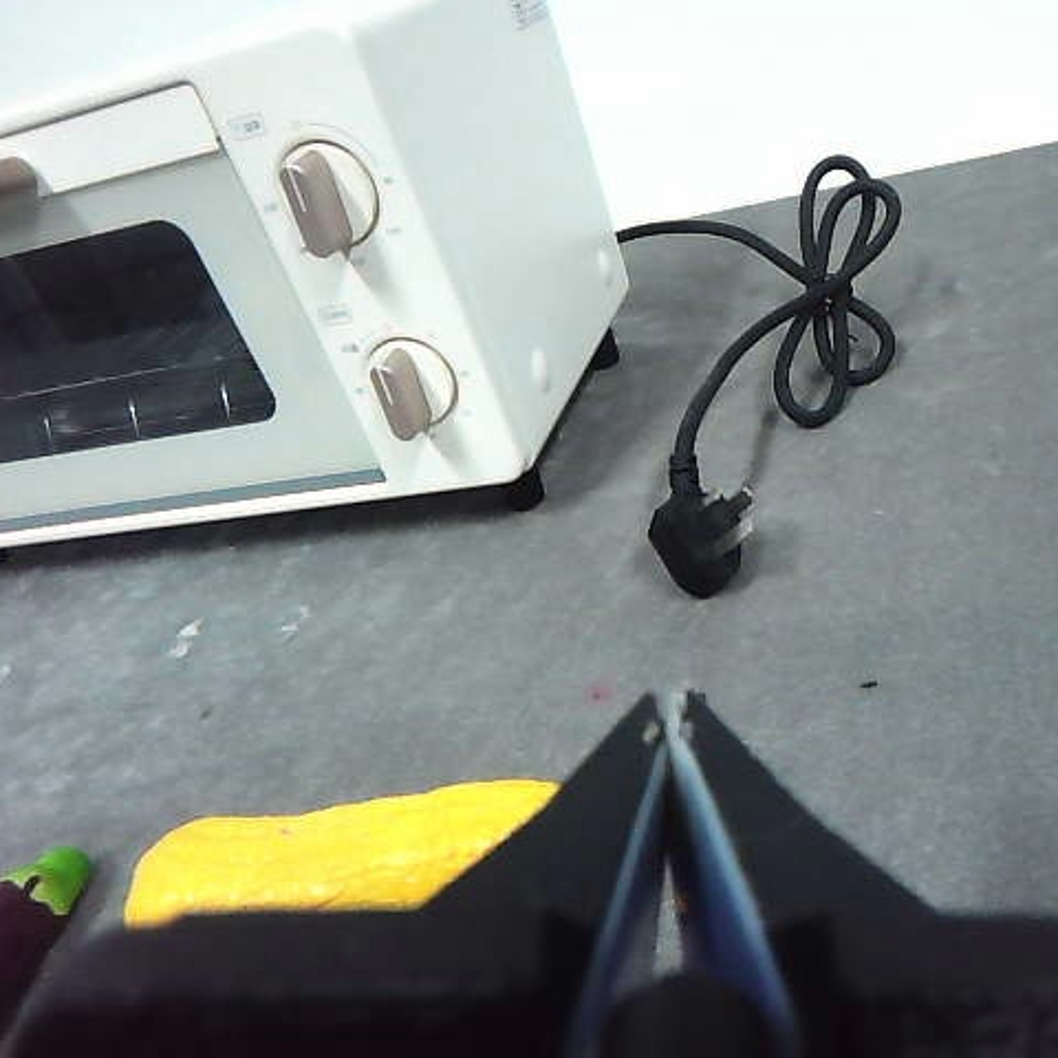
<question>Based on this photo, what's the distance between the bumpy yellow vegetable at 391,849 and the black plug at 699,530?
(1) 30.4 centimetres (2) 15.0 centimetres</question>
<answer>2</answer>
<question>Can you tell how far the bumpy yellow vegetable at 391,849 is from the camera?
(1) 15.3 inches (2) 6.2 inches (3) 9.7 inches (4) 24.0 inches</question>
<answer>3</answer>
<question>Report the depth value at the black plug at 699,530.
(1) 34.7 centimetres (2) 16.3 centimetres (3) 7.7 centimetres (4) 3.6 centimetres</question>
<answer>1</answer>
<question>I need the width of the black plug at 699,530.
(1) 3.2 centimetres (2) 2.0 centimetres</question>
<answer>1</answer>
